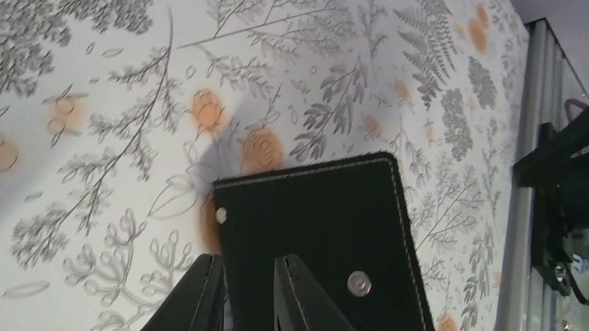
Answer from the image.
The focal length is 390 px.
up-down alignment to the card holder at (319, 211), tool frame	Down: 35 mm.
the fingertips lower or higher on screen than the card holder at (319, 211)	Lower.
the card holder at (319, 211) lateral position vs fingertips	Right: 32 mm.
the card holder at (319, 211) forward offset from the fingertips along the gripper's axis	74 mm.
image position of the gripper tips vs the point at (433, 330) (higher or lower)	Higher.
